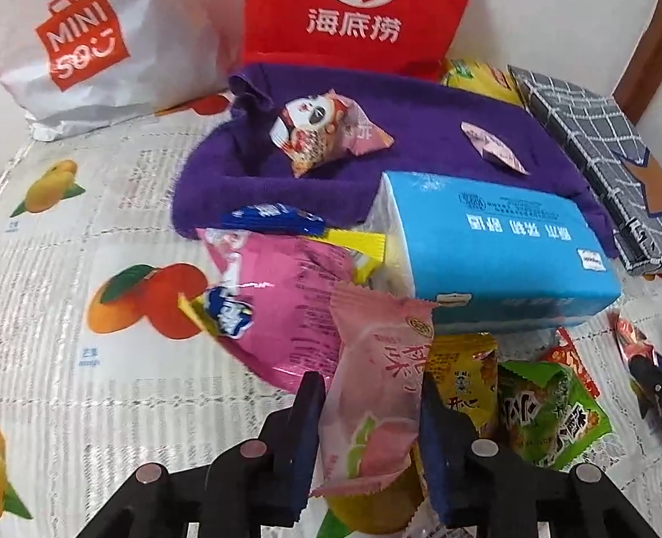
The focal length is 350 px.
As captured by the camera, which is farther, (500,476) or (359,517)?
(359,517)

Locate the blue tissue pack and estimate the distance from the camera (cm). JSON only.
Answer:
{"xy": [493, 251], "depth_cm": 16.7}

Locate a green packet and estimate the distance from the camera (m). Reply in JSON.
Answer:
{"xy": [550, 417], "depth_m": 0.122}

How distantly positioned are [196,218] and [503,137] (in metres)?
0.340

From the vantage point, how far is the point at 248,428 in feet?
0.514

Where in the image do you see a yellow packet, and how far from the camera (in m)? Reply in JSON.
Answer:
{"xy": [462, 382], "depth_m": 0.130}

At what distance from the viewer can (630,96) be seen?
17.45 inches

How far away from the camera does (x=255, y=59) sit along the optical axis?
32.3 cm

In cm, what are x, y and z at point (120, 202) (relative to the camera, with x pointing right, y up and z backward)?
(-16.4, 5.4, -23.5)

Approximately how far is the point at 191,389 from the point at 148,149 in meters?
0.224

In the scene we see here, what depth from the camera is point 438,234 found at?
168 millimetres

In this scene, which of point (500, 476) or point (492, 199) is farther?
point (492, 199)

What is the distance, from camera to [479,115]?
0.362 metres

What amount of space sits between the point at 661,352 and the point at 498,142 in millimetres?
270

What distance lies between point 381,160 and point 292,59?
16.2cm

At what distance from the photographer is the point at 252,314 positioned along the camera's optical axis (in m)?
0.139

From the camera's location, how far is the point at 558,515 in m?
0.052

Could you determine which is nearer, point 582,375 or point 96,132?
point 582,375

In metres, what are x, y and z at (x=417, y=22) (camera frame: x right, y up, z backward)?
(0.082, 0.264, -0.297)

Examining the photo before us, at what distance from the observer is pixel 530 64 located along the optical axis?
45.1 centimetres

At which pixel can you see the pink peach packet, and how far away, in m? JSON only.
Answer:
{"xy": [373, 399], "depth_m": 0.090}
